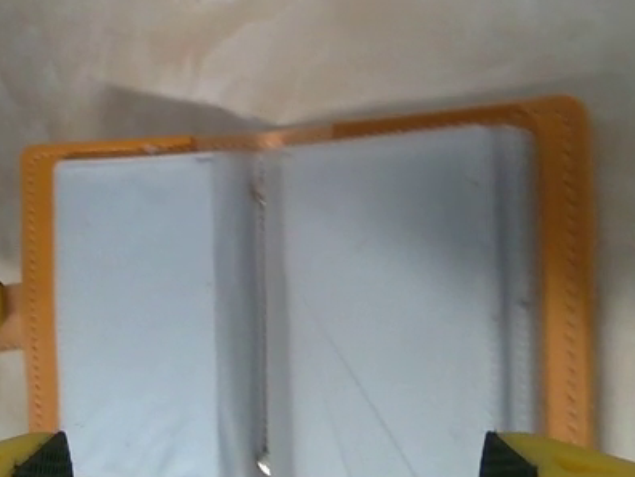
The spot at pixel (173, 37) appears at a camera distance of 19.0 cm.
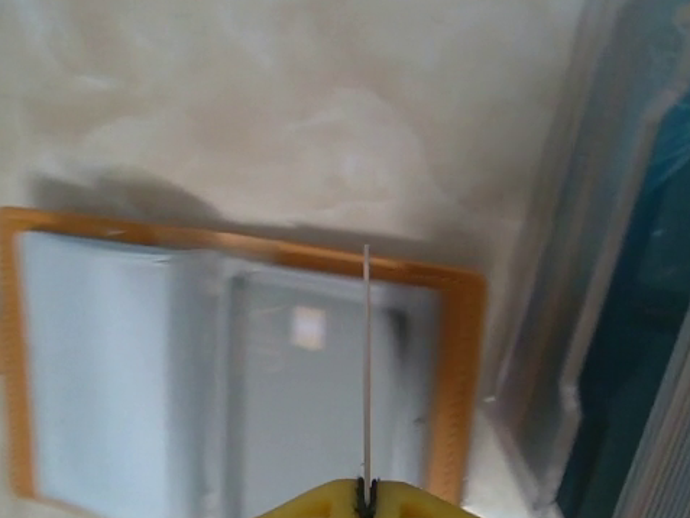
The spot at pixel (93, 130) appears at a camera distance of 18.5 cm.
